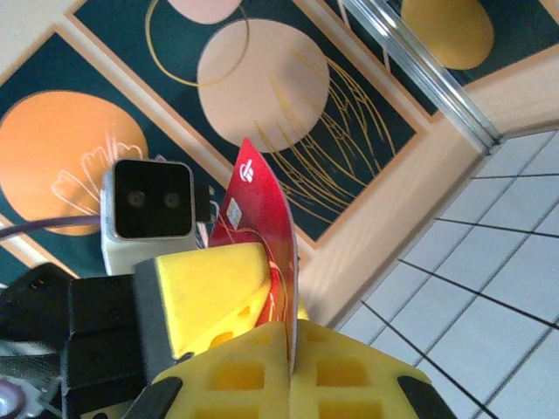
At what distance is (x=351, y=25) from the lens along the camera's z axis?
0.674 m

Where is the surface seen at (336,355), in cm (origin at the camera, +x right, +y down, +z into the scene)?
(1.2, 2.9, 7.1)

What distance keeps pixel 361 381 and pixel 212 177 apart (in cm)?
61.7

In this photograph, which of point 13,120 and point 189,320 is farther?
point 13,120

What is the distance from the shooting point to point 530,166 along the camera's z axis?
0.515 meters

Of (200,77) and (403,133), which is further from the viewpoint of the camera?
(403,133)

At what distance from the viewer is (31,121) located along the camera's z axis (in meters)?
0.608

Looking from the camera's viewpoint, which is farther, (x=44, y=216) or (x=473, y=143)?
(x=473, y=143)

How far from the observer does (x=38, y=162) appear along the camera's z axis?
613 millimetres

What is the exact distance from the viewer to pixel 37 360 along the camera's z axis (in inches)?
7.56

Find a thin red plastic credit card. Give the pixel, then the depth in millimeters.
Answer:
[261,218], 114 millimeters

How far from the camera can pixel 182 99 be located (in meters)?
0.643

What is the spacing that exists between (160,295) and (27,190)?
65.0 centimetres

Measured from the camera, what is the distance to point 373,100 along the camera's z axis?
68.9cm

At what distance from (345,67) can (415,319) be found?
0.484m

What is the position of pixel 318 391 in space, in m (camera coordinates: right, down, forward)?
(0.007, 0.031, 0.059)

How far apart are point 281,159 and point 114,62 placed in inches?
13.84

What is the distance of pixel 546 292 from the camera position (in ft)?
1.141
